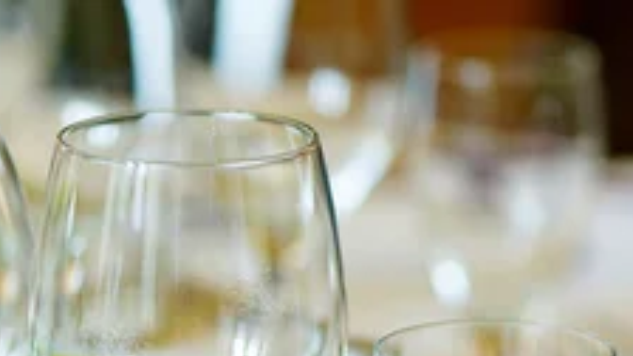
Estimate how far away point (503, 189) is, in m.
1.887
